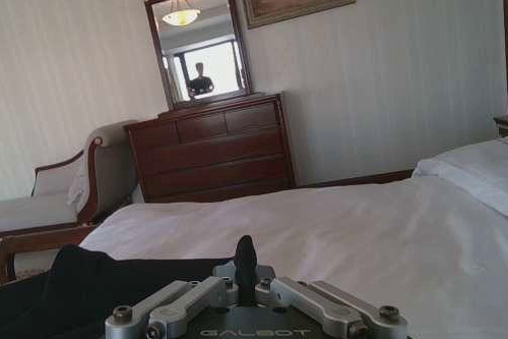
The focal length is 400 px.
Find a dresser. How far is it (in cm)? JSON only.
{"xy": [213, 152], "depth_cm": 284.8}
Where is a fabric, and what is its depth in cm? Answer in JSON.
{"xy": [26, 213], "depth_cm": 303.5}
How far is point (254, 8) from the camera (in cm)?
299.3
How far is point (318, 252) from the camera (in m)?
0.787
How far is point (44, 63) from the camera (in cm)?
344.9
